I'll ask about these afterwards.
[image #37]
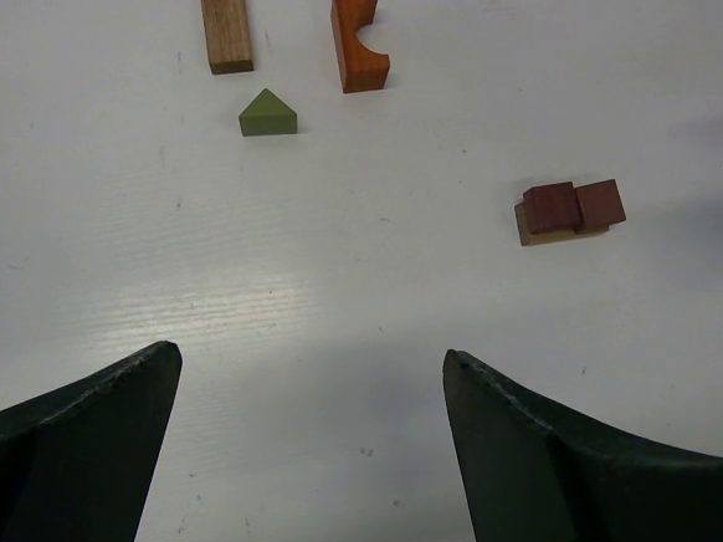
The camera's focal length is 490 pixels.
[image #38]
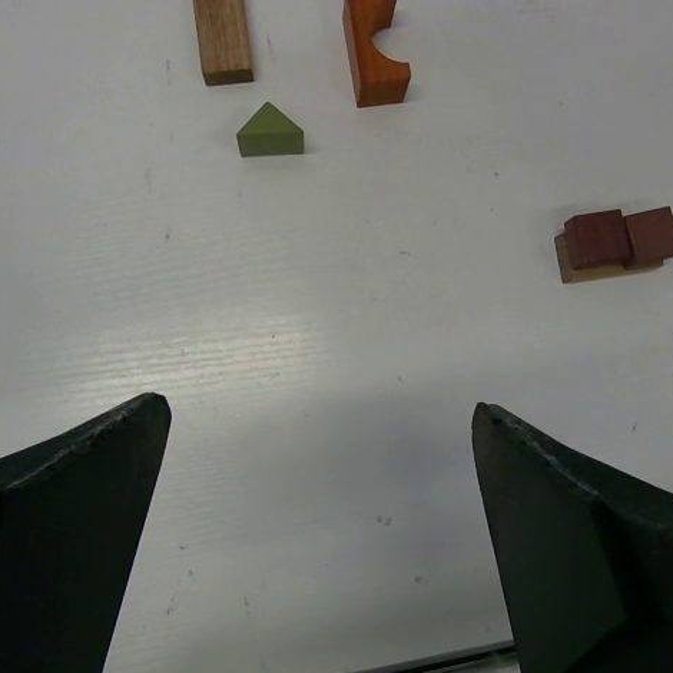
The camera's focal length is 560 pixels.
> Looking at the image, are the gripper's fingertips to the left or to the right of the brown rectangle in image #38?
right
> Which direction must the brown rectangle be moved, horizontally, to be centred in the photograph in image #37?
right
